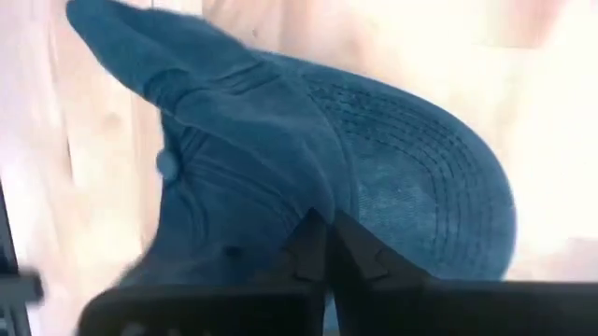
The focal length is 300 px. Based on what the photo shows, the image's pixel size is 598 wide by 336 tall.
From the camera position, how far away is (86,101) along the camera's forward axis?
194mm

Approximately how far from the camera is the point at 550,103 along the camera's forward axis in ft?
0.560

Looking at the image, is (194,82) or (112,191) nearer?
(194,82)

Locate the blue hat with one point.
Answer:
(374, 177)

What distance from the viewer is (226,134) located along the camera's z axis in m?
0.128

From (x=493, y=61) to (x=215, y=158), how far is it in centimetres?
16.1

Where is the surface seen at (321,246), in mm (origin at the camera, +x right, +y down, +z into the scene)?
(6, 19, 75)

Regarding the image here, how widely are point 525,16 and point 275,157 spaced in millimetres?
158

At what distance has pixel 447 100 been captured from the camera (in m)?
0.175

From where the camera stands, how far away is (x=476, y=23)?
0.538 ft

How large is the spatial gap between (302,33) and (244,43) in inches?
1.35

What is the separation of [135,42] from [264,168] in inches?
3.43

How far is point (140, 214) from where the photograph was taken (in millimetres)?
212

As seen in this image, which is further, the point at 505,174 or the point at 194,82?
the point at 505,174

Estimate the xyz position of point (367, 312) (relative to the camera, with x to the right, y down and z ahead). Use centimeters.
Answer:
(1.5, 2.9, 6.1)

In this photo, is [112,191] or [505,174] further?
[112,191]

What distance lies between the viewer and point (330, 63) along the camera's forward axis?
0.576 feet

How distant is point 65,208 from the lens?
0.216 meters
